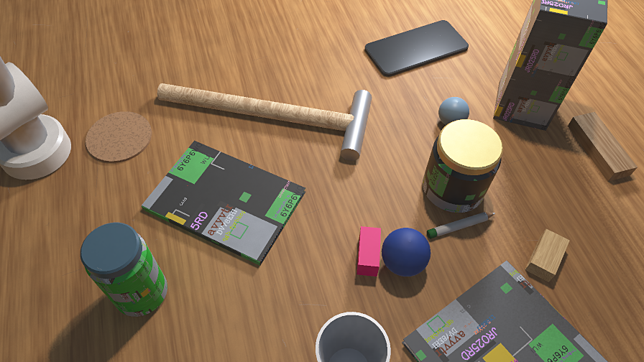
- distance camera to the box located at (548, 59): 66 centimeters
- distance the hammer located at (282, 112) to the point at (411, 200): 22 centimeters
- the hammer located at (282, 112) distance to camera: 74 centimeters
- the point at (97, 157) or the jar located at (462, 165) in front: the jar located at (462, 165)
